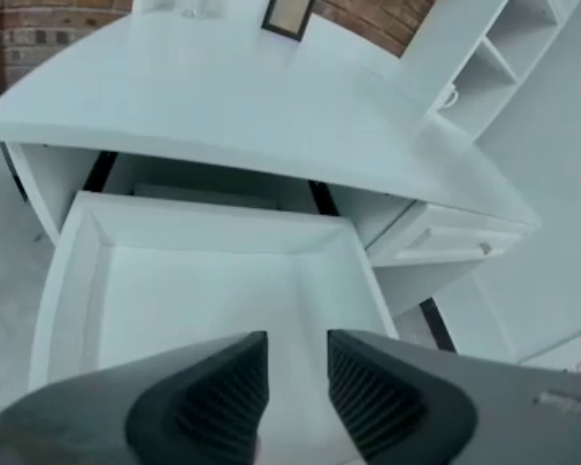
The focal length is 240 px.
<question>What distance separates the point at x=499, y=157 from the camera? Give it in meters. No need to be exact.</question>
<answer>Around 0.80 meters</answer>
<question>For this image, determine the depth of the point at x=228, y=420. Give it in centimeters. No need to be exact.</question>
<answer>Around 9 centimeters</answer>
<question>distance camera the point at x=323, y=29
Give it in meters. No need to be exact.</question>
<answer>Around 0.51 meters</answer>
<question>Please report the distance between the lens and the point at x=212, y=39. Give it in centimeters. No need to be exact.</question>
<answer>Around 28 centimeters</answer>
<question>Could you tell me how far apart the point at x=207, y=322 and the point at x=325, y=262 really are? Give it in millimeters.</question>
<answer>Around 190 millimeters</answer>
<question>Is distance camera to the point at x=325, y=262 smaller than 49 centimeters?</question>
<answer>Yes</answer>
